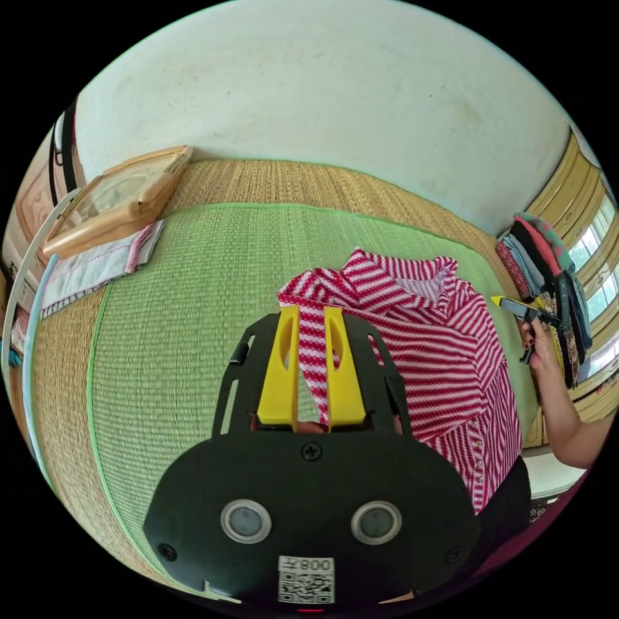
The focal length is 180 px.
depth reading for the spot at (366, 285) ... 12 inches
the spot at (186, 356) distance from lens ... 8 inches
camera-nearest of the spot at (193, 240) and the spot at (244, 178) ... the spot at (193, 240)
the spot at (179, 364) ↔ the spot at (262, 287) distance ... 7 inches
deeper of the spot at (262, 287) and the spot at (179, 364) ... the spot at (262, 287)
